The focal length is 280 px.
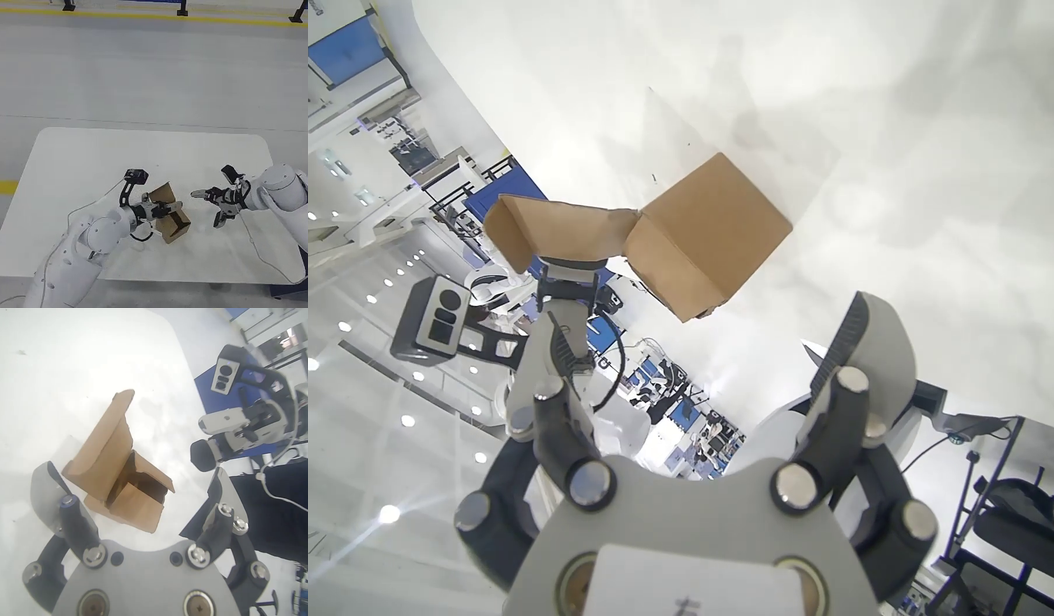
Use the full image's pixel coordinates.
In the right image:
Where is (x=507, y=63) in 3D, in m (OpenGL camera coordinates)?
(-0.229, 0.289, -0.319)

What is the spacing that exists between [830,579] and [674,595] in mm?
27

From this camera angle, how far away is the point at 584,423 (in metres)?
0.081

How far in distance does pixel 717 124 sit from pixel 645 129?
82 millimetres

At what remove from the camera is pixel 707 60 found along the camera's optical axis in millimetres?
160

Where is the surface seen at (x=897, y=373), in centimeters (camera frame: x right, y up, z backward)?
(5.6, -2.1, -7.6)

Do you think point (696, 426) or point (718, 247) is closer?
point (718, 247)

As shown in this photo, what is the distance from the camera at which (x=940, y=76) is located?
0.101 meters

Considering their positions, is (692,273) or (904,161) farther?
(692,273)

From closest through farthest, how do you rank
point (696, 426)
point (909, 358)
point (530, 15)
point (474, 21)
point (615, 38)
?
point (909, 358), point (615, 38), point (530, 15), point (474, 21), point (696, 426)

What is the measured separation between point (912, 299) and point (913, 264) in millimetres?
31

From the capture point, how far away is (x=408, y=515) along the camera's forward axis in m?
3.004

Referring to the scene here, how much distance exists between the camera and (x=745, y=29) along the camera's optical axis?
0.446 feet

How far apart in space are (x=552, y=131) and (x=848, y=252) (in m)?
0.401

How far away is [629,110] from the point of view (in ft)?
0.777

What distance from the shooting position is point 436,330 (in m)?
0.197

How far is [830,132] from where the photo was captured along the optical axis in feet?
0.474

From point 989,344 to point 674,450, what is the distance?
4.812 m

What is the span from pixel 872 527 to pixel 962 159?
5.71 inches

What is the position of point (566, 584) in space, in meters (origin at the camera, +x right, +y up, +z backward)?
(-0.022, -0.050, -0.045)

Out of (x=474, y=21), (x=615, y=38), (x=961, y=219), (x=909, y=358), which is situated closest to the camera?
(x=909, y=358)

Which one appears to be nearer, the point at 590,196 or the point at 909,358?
the point at 909,358

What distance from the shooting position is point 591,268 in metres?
0.249
